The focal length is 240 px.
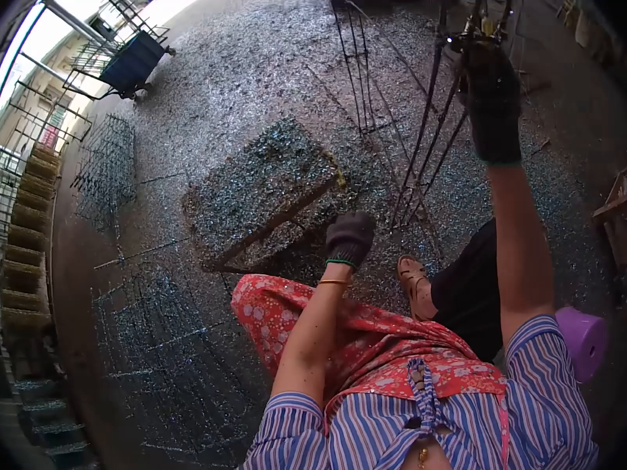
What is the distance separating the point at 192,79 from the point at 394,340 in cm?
196.9

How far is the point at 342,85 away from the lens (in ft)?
3.185

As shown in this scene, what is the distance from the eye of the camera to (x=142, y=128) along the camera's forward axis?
1429mm

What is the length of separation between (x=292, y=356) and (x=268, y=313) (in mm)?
130

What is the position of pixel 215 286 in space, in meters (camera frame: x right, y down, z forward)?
(-0.415, 0.220, 0.947)

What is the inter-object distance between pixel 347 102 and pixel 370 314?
2.925ft

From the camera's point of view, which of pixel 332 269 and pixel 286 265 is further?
pixel 286 265

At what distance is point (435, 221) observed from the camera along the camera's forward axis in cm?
75.7

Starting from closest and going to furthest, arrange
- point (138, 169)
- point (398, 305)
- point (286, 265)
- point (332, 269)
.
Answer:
point (332, 269)
point (398, 305)
point (286, 265)
point (138, 169)

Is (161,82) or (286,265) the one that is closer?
(286,265)

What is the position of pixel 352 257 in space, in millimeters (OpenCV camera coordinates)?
(72, 42, 440)

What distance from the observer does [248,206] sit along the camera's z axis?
2.197ft

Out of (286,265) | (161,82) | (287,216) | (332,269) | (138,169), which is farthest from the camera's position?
(161,82)

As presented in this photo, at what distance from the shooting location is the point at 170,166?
119.5 cm

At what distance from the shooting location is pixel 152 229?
114.0 centimetres

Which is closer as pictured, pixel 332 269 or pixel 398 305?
pixel 332 269

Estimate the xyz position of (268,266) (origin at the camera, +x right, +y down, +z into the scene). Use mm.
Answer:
(-165, 117, 873)

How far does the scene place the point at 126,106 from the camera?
172.1 cm

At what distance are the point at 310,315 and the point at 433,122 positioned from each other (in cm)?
90.3

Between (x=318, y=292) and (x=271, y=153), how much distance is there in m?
0.470

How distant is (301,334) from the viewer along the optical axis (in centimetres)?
34.1

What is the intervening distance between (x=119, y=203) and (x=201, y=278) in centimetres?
95.0

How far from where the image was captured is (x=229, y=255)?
66.9 cm
